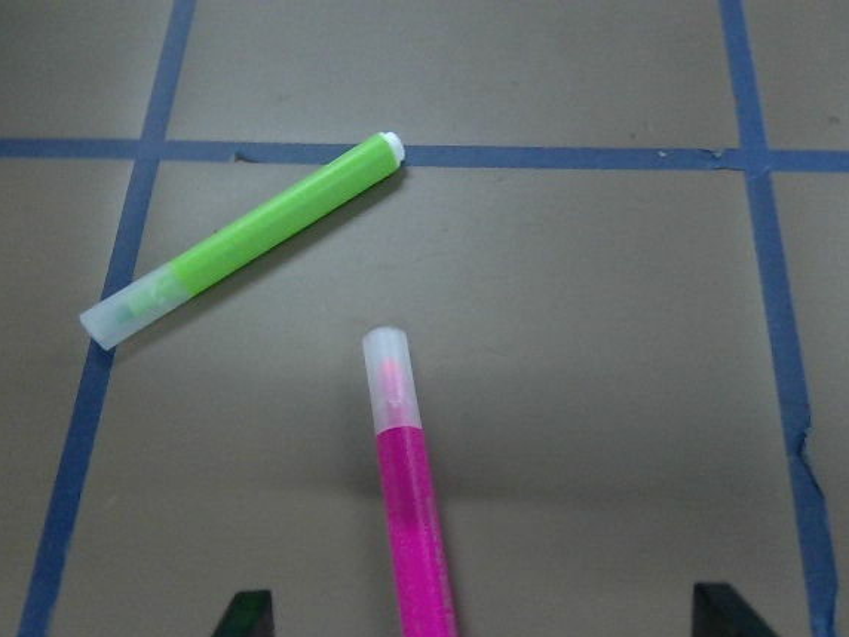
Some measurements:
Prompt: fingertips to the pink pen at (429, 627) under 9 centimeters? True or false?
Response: true

